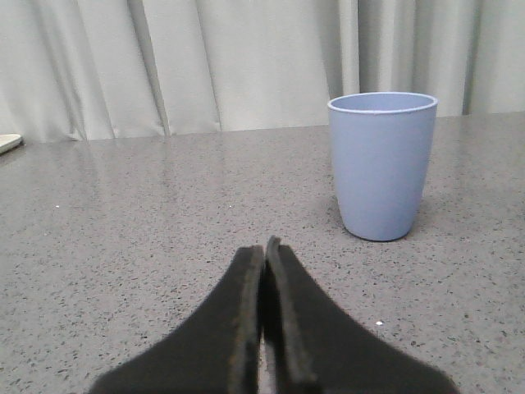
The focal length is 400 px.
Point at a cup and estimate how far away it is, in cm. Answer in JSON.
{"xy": [381, 130], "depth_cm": 26.8}
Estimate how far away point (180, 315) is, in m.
0.248
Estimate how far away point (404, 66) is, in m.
0.676
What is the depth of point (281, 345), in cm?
7.8
